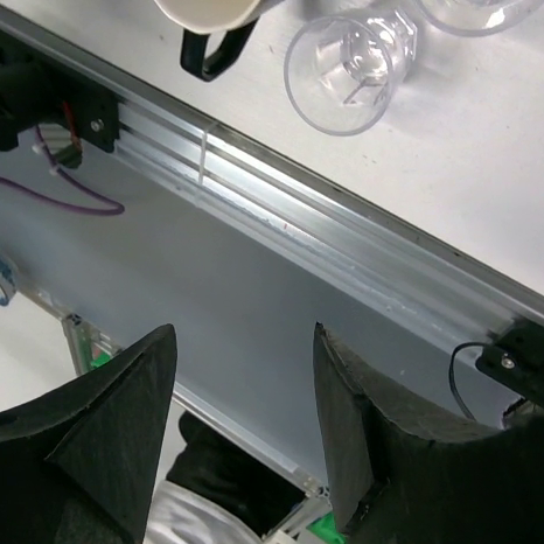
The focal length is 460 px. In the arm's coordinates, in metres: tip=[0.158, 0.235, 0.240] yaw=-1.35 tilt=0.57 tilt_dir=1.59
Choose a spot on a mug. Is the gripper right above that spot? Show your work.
Mug: at (204, 18)
Going straight down, the gripper lands at: (444, 93)
Gap right in the image ~ -0.098 m
Gap up in the image ~ 0.055 m
Image right, in the arm's axes = (cos(yaw), sin(yaw)) = (cos(-1.35), sin(-1.35)) = (0.219, -0.976)
Image up, in the arm's axes = (-sin(yaw), cos(yaw)) = (0.976, 0.219)
Move = gap right * image right + gap up * image up = -0.098 * (0.219, -0.976) + 0.055 * (0.976, 0.219) = (0.032, 0.108) m
Target = tip + move = (0.158, 0.235) + (0.032, 0.108) = (0.190, 0.343) m
Distance to move = sqrt(0.032**2 + 0.108**2) = 0.113 m
Lined up (within 0.02 m)? 0.113 >= 0.02, so no
